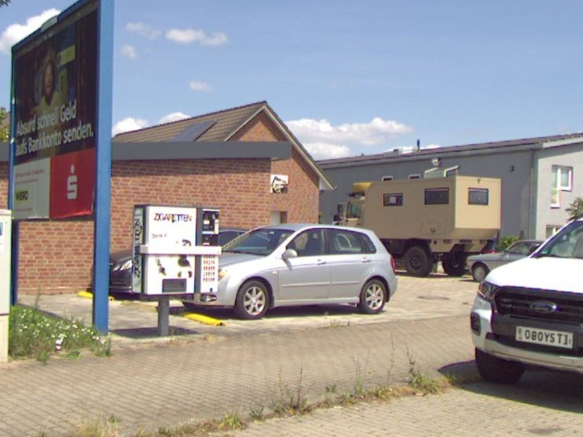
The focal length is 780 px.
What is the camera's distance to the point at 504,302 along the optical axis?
778cm

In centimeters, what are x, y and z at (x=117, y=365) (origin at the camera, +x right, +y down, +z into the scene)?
(-170, 138, 745)

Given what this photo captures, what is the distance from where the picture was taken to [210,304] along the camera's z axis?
459 inches

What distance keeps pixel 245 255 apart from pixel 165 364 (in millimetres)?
4571

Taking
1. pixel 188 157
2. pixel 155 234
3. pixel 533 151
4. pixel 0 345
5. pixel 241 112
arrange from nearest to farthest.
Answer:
1. pixel 0 345
2. pixel 155 234
3. pixel 188 157
4. pixel 241 112
5. pixel 533 151

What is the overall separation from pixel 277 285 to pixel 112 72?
14.1 feet

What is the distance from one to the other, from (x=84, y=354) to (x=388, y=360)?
3343mm

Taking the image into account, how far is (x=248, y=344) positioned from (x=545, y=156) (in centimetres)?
3689

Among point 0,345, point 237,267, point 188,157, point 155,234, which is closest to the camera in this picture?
point 0,345

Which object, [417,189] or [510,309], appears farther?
[417,189]

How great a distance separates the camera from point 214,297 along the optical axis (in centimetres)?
1174

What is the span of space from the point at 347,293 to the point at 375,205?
1666cm

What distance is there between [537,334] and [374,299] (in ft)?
20.4

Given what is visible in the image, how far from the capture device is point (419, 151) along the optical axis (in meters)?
50.1

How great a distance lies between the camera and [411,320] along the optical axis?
492 inches

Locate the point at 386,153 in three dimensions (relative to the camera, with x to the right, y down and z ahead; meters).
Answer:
(6.74, -4.57, 59.16)

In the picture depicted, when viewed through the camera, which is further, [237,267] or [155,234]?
[237,267]

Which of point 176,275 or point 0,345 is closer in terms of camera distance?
point 0,345

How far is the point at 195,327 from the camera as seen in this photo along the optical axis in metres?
10.4

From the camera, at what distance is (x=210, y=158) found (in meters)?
17.4

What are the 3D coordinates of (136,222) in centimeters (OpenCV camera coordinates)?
(-185, 5, 917)

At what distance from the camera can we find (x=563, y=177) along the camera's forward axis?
44505mm

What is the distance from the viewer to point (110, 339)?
8.42 m
